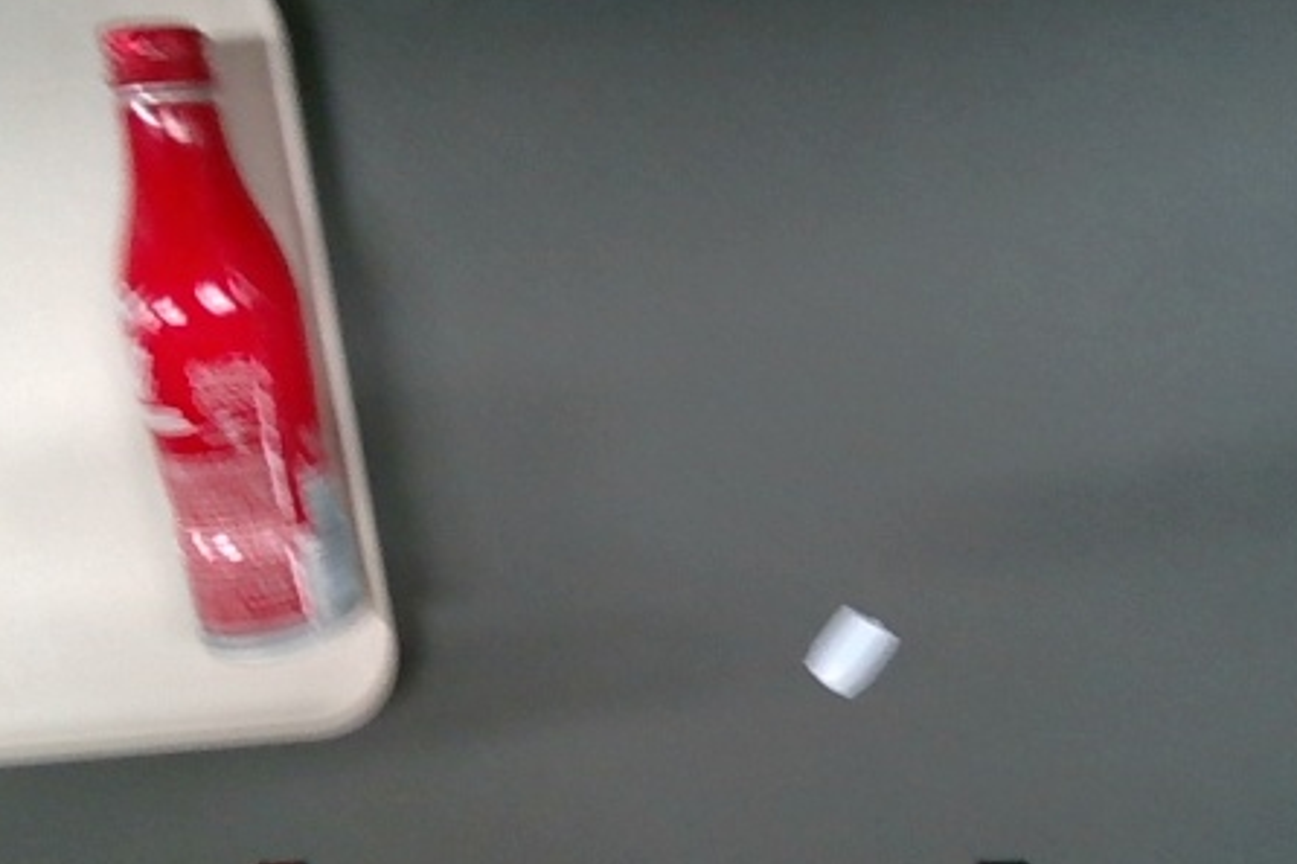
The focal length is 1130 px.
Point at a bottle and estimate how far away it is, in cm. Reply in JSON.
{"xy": [225, 382], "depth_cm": 34.3}
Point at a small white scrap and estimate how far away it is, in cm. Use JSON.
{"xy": [847, 653], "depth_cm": 41.1}
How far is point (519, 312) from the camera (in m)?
0.374
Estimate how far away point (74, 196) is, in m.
0.358
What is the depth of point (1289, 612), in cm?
41.3
